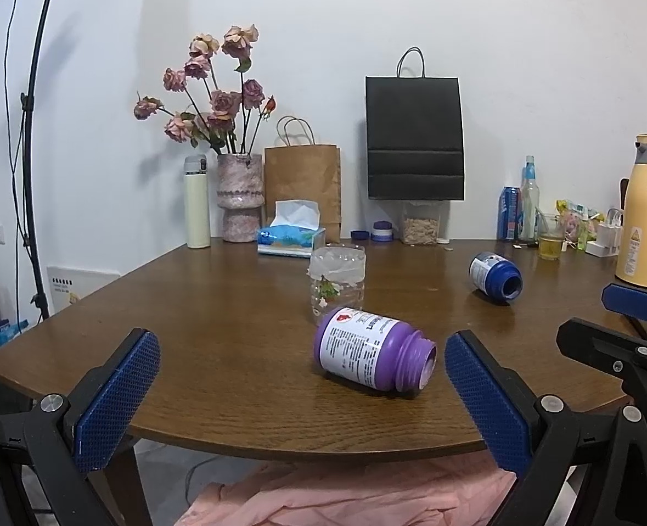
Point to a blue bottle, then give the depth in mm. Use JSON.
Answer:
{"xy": [496, 277], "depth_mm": 455}

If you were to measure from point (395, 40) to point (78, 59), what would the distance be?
115.1 centimetres

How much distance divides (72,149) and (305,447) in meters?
1.285

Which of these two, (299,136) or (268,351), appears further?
(299,136)

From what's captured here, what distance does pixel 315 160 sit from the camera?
0.882 meters

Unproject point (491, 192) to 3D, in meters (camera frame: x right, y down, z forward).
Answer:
(0.522, -0.205, 0.938)

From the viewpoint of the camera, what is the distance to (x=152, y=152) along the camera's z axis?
0.944m

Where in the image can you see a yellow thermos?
(645, 228)

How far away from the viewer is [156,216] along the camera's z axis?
3.280ft

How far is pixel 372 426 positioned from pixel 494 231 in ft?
2.996

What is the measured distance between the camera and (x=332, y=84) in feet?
2.868

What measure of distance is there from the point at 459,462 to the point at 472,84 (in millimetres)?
978

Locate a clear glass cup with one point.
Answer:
(337, 280)

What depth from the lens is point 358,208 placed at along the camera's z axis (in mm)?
970

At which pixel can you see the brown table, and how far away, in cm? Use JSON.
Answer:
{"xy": [216, 323], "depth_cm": 41.2}

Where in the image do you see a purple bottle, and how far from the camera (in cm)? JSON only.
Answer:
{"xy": [372, 354], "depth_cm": 26.4}

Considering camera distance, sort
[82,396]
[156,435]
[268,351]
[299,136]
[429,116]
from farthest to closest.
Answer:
1. [299,136]
2. [429,116]
3. [268,351]
4. [156,435]
5. [82,396]

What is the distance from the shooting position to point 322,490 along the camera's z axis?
265 mm

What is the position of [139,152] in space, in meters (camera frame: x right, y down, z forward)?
(-0.599, -0.353, 0.945)

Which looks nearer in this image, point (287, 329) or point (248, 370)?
point (248, 370)

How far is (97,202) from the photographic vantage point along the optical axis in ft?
3.258

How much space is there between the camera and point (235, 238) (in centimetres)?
88.9
